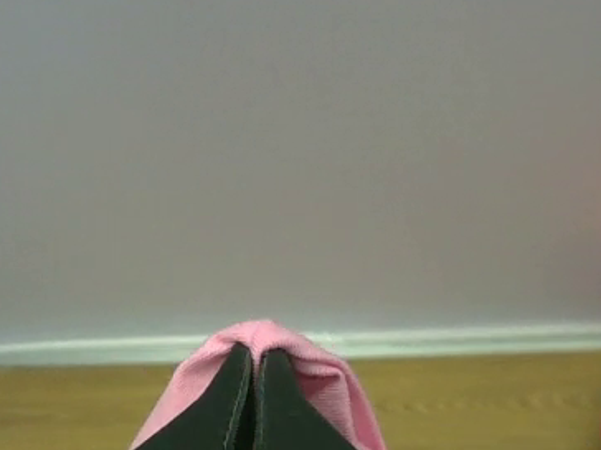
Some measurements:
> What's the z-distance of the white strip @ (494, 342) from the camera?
Estimated at 26.6 inches.
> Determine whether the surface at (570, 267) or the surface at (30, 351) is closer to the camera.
I'd say the surface at (570, 267).
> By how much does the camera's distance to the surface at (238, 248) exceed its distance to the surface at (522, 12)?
by 8.1 inches
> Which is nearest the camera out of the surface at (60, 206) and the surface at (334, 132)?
The surface at (334, 132) is nearer.
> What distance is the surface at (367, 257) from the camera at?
It's about 25.5 inches away.
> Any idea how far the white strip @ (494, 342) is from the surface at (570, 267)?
~4.5 inches
